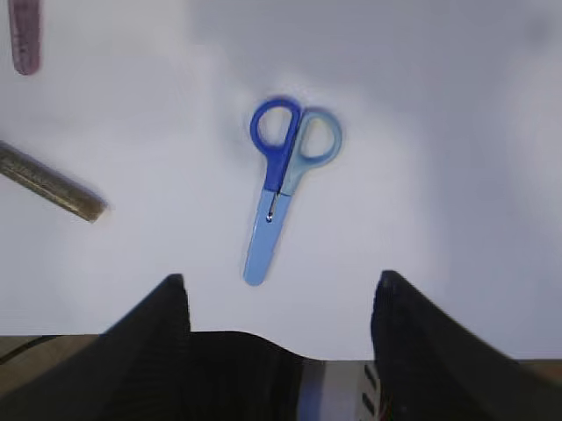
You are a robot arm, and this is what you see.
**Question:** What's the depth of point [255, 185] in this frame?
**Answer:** 0.265m

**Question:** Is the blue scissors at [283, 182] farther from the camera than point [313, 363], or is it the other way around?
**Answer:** point [313, 363]

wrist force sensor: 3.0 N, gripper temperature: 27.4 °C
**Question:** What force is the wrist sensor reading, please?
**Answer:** 3.0 N

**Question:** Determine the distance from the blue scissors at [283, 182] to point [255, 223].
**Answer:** 0.033m

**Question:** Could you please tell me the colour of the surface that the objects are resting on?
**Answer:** The surface is white.

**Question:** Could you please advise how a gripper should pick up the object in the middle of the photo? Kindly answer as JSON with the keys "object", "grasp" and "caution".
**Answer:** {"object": "scissors", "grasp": "grip across the closed shaft near the pivot", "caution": "keep the blades closed and pointed away from people"}

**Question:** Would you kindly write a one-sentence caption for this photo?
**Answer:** A closed pair of blue scissors lies on a white surface, with two stick-like objects off to the left.

